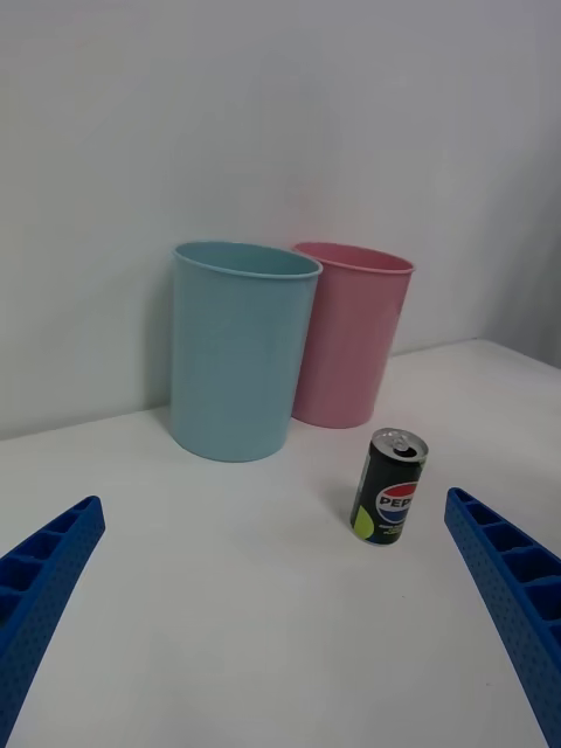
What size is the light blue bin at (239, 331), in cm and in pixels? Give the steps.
Actual span ≈ 26.6 cm
Edges: (243, 461), (248, 245)
Apparent span = sqrt((248 - 243)^2 + (461 - 245)^2) = 216 px
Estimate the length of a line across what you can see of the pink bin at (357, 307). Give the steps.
Actual span ≈ 25.5 cm
Edges: (351, 426), (354, 247)
Apparent span = sqrt((354 - 351)^2 + (426 - 247)^2) = 179 px
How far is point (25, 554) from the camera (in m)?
0.115
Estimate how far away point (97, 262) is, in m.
0.494
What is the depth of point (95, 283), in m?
0.502
